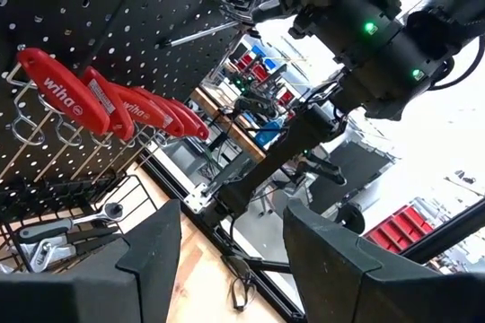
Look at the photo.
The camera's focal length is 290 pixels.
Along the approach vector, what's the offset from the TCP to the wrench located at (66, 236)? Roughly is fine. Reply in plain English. Approx. 0.26 m.
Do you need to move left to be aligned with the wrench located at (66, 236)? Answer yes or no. Yes.
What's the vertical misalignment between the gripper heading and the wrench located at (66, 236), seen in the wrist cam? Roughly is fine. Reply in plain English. About 0.18 m down.
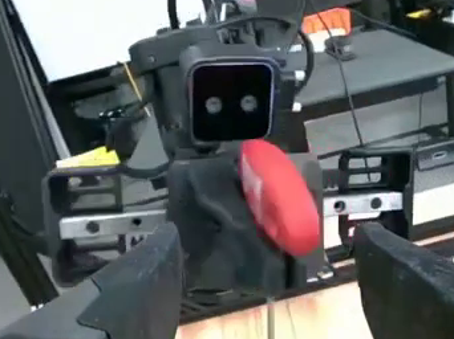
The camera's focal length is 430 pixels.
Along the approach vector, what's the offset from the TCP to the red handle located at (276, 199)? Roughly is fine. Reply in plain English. Approx. 0.02 m.
